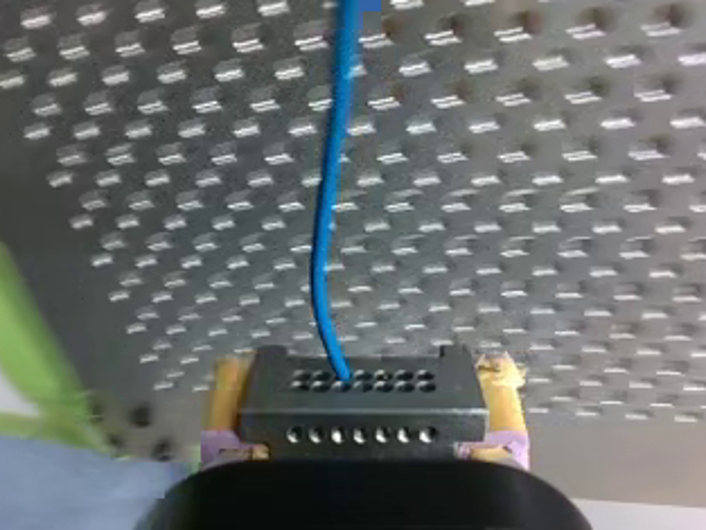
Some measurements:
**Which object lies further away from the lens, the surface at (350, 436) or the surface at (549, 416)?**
the surface at (549, 416)

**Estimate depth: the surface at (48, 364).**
about 34.0 cm

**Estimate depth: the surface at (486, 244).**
about 24.6 cm

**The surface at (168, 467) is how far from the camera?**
about 39.6 cm

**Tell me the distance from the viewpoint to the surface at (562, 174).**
about 22.3 cm

